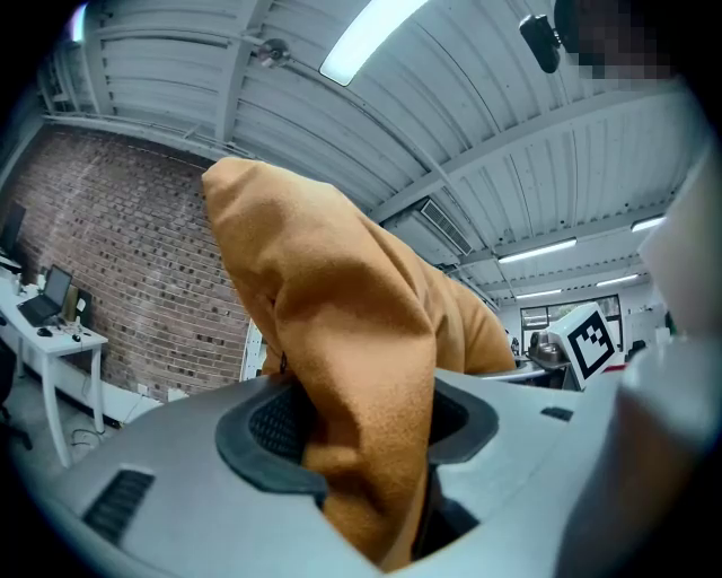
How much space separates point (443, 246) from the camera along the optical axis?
92.48 inches

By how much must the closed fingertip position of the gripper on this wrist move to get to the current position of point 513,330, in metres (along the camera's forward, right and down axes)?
(4.399, 5.177, 1.440)

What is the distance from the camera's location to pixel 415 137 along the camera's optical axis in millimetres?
1239

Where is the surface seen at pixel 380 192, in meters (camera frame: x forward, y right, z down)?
(1.989, 0.260, -1.185)

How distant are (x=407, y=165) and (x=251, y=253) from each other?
203.4cm

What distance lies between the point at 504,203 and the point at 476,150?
101.6cm

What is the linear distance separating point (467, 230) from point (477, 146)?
1490mm

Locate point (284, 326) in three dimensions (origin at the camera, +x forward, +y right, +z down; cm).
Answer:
(6.6, -3.1, 1.7)

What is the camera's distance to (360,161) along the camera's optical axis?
5.228 feet

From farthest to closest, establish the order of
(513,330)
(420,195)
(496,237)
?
1. (513,330)
2. (496,237)
3. (420,195)

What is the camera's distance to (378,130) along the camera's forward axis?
1.232 metres

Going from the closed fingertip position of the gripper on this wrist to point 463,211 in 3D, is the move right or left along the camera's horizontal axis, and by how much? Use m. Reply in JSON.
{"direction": "right", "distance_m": 1.412}

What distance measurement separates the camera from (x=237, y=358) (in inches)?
44.67

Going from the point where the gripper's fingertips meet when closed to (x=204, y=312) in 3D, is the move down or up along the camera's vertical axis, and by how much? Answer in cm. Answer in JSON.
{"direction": "down", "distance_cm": 14.8}

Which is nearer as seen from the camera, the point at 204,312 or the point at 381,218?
the point at 204,312

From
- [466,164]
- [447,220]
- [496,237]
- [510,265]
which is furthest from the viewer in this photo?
[510,265]

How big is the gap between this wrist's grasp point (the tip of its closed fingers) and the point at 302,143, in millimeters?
2076

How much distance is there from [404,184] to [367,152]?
579mm

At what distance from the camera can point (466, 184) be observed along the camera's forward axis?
1.616 m

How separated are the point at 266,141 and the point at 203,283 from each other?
5.103ft

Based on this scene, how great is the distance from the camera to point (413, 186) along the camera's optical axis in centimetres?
173.0

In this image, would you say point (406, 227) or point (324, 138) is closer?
point (324, 138)

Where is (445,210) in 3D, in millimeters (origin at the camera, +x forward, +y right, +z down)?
(2101, 1171, -1045)

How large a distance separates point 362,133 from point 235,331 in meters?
2.066

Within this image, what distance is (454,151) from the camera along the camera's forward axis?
1.281 meters

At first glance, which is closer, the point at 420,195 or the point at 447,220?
the point at 420,195

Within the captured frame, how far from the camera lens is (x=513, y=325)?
4.539 meters
